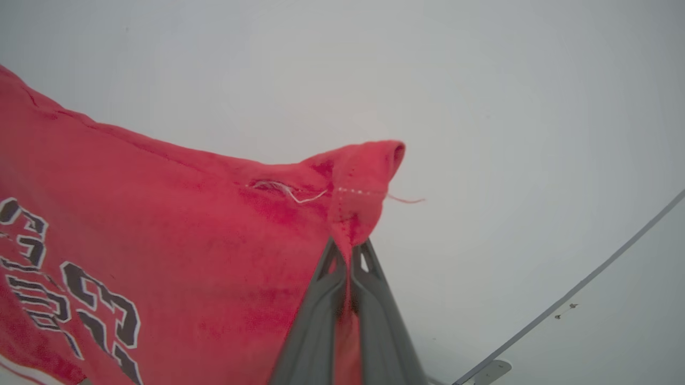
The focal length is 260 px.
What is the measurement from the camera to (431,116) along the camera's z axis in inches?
15.51

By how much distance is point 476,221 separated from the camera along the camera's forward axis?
1.375ft

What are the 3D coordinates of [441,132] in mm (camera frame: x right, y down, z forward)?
(150, -89, 395)

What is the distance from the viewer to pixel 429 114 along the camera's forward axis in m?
0.394

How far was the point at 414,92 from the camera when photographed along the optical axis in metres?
0.395

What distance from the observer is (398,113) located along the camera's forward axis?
399 millimetres

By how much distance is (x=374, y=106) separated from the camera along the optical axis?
404 mm

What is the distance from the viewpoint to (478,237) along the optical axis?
0.429m

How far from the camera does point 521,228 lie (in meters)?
0.410

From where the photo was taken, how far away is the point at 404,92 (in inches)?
15.62
